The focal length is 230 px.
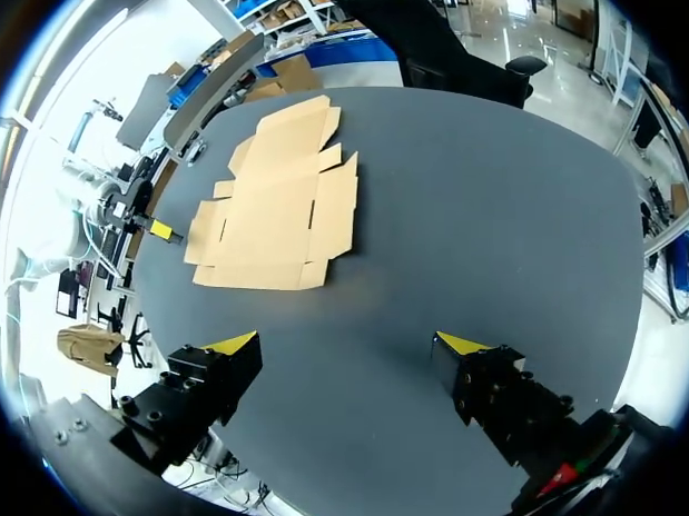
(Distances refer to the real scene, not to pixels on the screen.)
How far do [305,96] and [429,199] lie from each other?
40.5 cm

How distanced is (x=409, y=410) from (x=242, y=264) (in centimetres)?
30.7

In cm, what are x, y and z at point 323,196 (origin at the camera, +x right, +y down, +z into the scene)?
(-3.0, -8.6, 32.0)

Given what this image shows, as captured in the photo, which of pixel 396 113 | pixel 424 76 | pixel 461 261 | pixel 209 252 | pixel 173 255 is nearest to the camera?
pixel 461 261

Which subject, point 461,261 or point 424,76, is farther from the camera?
point 424,76

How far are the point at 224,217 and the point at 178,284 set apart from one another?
0.19 metres

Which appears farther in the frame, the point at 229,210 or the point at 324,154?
the point at 229,210

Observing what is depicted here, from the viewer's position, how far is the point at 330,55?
1706 millimetres

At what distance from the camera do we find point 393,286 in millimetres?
247

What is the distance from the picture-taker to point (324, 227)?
30.0 cm

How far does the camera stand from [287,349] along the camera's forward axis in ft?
0.89

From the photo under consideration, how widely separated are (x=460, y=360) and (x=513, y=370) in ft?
0.08

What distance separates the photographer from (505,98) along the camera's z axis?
550 mm

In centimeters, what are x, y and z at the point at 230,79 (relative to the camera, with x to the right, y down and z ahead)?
(-101.8, -157.8, 144.3)

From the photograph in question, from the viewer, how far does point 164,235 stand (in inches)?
13.67

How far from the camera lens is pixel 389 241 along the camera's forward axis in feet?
0.87

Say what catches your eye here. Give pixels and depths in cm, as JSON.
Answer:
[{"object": "box", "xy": [281, 217], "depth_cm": 34.0}]

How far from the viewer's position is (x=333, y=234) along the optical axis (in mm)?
291
